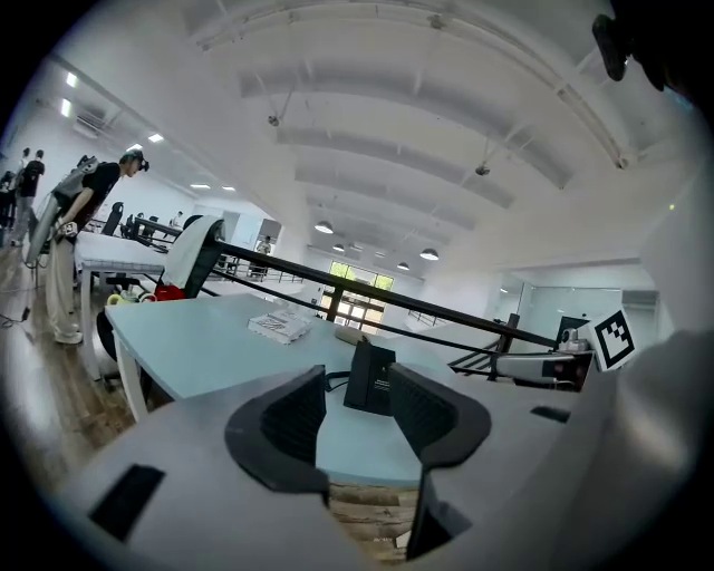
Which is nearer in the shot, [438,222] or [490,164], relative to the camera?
[490,164]

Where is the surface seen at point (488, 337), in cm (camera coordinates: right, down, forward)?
(248.4, 102.6, 268.3)

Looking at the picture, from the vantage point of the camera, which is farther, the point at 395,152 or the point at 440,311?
the point at 395,152

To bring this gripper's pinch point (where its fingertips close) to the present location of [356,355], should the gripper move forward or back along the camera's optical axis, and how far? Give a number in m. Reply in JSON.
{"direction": "forward", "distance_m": 0.322}

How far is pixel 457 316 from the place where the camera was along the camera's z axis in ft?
3.50

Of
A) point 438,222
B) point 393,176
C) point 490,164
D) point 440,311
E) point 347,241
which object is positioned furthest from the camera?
point 347,241

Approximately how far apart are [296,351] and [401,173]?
13.811ft

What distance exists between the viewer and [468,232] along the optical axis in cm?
459.3

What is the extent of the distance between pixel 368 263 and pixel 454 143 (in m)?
5.33

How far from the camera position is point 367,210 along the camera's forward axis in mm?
5176

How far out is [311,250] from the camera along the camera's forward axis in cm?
696.6

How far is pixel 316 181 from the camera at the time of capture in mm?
4440

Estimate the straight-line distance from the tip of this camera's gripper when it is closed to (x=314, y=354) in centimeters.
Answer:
48.3

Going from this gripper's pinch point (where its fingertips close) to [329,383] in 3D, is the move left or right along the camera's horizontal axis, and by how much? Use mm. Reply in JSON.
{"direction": "left", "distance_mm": 81}

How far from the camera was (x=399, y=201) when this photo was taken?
4.33 meters

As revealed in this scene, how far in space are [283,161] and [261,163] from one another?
2.567ft

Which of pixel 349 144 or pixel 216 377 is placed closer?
pixel 216 377

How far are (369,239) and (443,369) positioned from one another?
252.67 inches

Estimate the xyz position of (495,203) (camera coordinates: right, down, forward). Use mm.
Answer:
(3211, -1879, 3071)

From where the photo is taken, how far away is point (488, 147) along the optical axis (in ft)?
6.21

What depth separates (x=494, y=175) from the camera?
7.936ft

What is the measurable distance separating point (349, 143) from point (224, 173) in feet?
8.59

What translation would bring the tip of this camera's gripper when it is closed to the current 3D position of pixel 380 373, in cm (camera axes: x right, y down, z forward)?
(5.1, 17.7, 29.2)

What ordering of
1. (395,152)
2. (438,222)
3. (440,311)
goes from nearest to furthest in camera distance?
(440,311) → (395,152) → (438,222)

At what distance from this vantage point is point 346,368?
0.50 metres

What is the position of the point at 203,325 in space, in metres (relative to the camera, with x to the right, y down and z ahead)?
(-0.493, 0.132, 0.420)

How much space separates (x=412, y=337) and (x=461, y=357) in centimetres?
223.5
